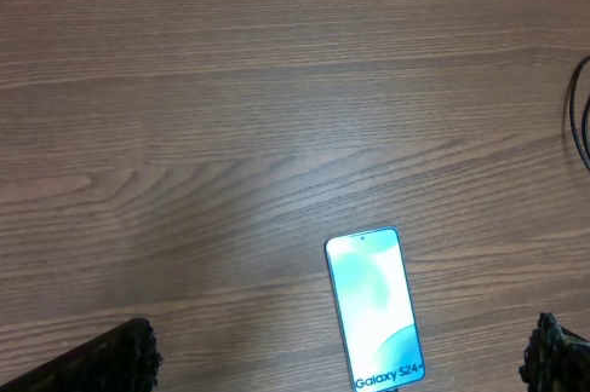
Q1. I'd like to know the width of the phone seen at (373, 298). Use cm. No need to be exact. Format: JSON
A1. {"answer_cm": 7}

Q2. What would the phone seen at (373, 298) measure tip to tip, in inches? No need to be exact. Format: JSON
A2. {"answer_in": 6}

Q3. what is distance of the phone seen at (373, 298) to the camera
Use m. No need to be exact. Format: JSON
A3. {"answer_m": 0.39}

